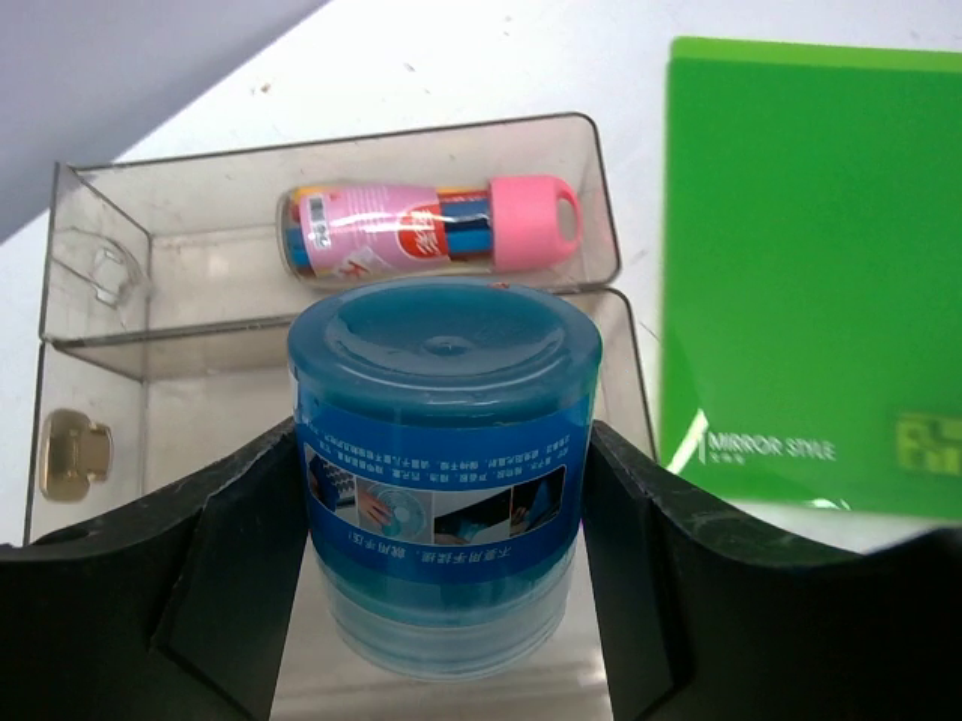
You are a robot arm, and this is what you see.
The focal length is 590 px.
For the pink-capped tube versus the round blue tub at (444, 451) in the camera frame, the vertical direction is up.
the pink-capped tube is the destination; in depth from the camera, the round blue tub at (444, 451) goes farther
